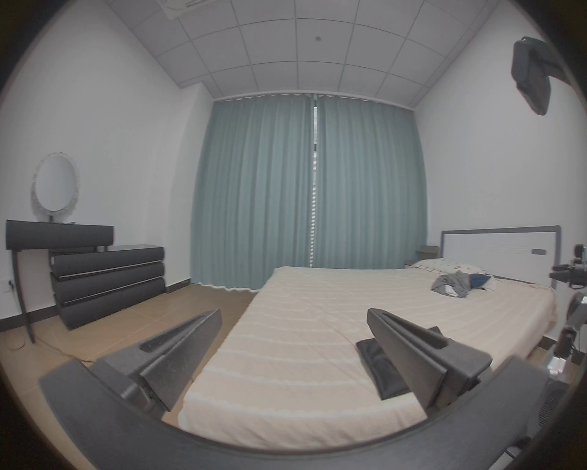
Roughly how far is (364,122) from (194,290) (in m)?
3.26

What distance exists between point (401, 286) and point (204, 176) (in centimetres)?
255.9

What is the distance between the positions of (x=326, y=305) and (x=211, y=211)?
1.90 meters

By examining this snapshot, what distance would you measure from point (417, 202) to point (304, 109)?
2.09m

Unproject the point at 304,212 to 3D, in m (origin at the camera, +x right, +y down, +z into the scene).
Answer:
(0.155, -0.280, 1.897)

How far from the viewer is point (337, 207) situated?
6.174 ft

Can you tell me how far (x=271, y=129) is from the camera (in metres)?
1.95

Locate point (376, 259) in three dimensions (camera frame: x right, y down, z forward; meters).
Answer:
(1.075, 0.299, 1.858)

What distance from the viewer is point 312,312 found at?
0.62 meters

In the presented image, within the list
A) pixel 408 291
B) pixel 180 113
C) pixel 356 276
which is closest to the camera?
pixel 408 291

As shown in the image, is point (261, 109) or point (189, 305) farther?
point (261, 109)

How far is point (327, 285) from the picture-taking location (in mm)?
1024

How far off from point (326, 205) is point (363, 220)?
1.608 ft

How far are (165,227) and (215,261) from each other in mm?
757

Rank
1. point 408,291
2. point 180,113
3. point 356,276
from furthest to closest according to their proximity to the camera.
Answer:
point 180,113, point 356,276, point 408,291

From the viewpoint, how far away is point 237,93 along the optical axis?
1921 mm

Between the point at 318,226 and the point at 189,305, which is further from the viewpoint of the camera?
the point at 318,226

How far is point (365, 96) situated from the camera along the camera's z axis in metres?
1.80

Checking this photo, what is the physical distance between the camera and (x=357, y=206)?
1.87m

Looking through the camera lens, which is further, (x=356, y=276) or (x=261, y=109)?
(x=261, y=109)

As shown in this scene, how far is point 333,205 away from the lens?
74.18 inches

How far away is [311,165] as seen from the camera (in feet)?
6.24

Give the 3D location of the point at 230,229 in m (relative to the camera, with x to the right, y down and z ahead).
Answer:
(-0.783, -0.074, 1.946)
